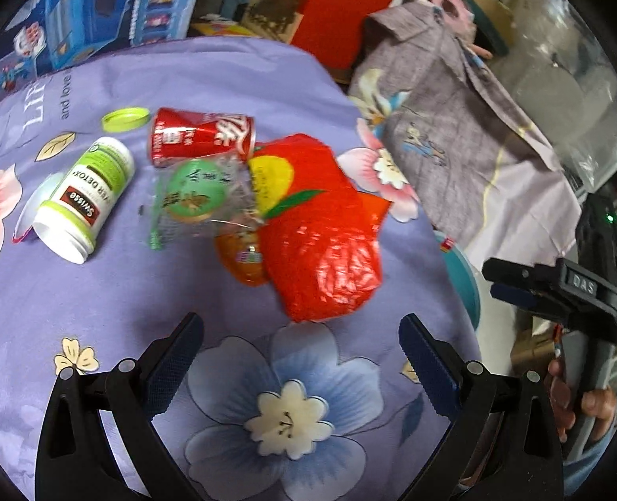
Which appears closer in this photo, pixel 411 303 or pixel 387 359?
pixel 387 359

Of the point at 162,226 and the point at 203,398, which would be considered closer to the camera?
the point at 203,398

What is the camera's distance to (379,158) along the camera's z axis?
0.302 metres

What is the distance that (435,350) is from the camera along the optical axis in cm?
7.9

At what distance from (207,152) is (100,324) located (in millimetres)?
157

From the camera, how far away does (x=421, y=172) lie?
1.534 feet

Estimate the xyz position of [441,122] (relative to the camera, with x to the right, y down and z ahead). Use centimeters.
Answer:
(36.8, -35.0, 53.0)

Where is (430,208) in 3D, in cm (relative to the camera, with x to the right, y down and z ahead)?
(25.0, -8.6, 45.0)

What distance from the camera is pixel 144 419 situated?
4.1cm

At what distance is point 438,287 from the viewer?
0.268 metres

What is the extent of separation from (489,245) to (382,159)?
1.715ft

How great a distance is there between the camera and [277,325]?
175mm

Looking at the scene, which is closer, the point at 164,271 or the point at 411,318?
the point at 411,318

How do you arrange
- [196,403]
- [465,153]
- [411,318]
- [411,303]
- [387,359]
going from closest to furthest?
[411,318], [196,403], [387,359], [411,303], [465,153]

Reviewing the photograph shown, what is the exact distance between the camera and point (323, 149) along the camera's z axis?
210mm

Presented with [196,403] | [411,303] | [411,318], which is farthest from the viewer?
[411,303]

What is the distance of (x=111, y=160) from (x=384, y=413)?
0.300 m

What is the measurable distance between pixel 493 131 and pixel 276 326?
31.24 inches

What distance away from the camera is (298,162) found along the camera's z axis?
19.5 cm

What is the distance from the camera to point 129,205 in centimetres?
15.9

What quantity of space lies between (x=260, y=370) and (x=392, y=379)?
0.401ft

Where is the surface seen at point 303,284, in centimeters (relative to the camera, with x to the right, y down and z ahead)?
(-0.3, 2.3, 15.9)

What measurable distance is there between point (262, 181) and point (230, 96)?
170 millimetres
